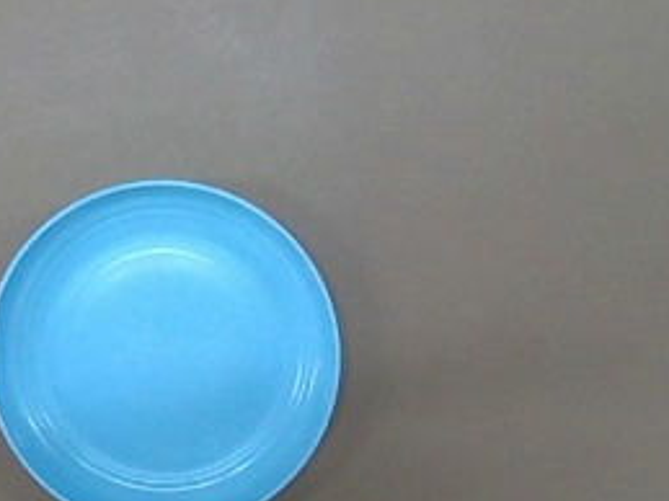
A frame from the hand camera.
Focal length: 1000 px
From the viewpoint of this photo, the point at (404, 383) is 59 cm away.
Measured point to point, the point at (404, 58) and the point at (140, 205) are 17 cm apart.
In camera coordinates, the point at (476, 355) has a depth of 60 cm.
